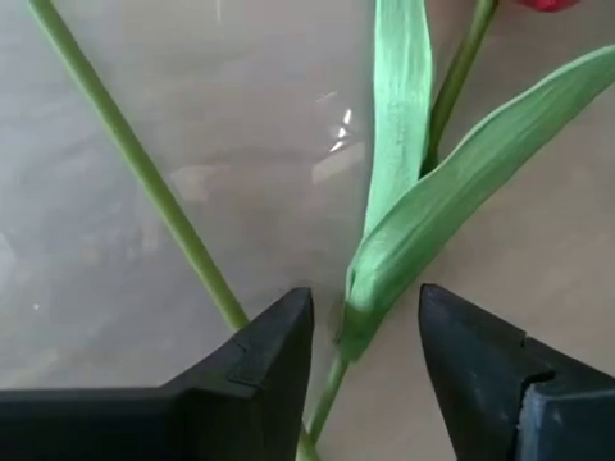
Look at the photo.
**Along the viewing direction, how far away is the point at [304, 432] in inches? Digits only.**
4.8

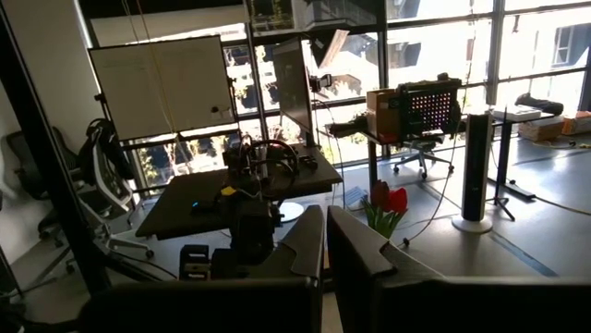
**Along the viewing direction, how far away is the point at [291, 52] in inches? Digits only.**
44.5

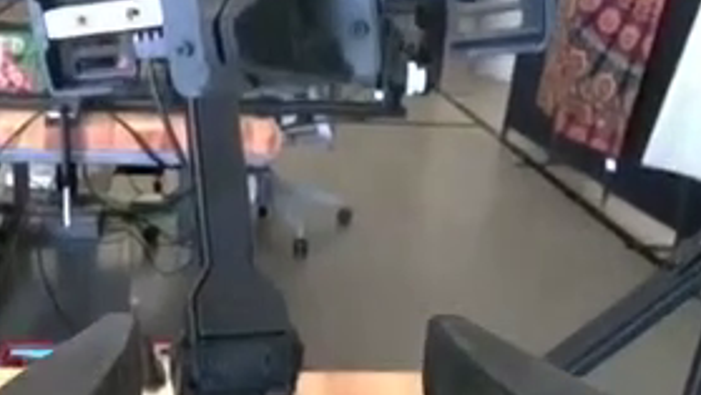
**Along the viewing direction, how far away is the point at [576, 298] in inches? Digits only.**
118.6

